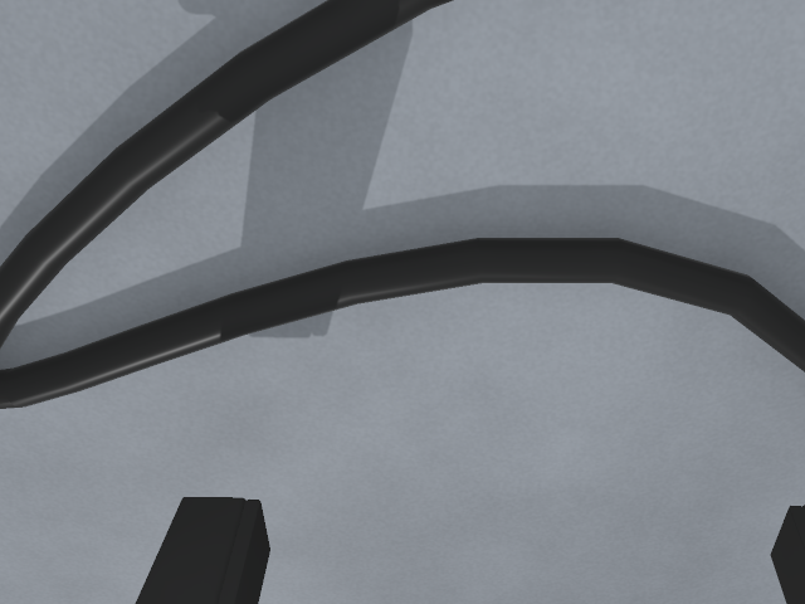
In this image, point 613,462 sits on the gripper's right.
In this image, point 647,57 sits on the gripper's right.
The forward offset of point 554,210 from the gripper's fingertips along the gripper's pointing direction is 2 cm.
Along the camera's viewing axis, point 613,462 is 14 cm out.
